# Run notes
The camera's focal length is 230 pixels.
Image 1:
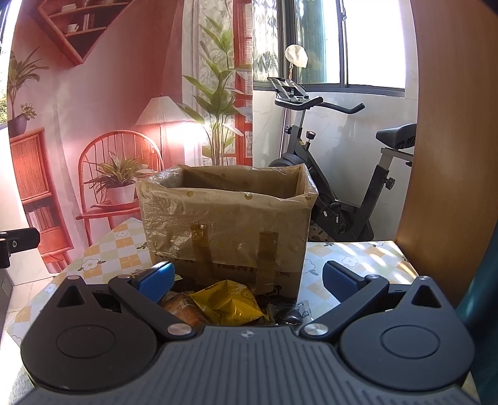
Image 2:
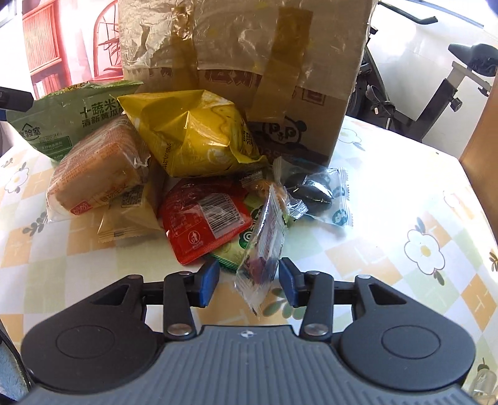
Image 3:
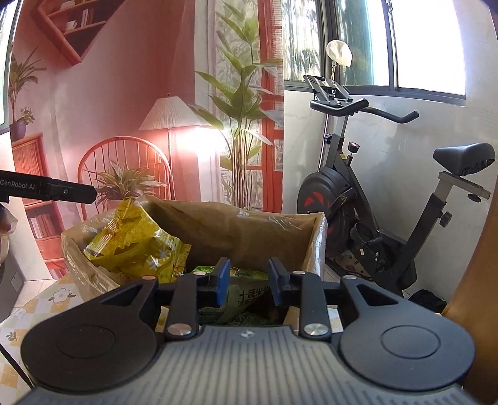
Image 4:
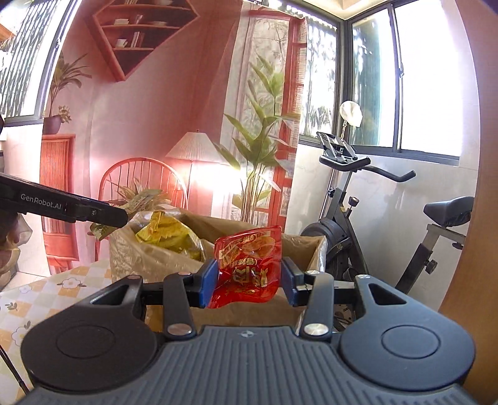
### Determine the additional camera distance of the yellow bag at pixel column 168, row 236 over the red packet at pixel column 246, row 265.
6.6 inches.

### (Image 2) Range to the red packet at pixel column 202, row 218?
6.8 inches.

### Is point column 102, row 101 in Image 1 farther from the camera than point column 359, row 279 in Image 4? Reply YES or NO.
YES.

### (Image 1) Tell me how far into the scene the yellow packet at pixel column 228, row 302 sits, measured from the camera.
12.4 inches.

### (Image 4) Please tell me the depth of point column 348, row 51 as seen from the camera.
60.2 inches.

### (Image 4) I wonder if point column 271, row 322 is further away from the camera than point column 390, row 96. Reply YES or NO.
NO.

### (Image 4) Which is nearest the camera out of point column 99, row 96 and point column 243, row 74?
Point column 99, row 96.

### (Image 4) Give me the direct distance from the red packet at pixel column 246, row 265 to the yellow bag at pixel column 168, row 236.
7.8 inches.

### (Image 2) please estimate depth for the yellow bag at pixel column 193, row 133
5.8 inches.

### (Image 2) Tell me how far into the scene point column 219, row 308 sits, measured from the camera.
5.8 inches.

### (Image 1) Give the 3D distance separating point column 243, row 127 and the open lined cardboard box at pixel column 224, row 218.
36.7 inches.

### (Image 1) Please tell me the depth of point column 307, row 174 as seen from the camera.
16.2 inches.

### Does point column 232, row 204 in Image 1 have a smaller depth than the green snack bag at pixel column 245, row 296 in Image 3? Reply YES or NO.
NO.

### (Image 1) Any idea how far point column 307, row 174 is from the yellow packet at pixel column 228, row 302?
10.2 inches.

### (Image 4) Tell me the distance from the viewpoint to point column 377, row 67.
52.7 inches.

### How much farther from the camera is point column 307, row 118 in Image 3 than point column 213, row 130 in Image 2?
47.3 inches.

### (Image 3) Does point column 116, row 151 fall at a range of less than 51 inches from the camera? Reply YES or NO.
YES.

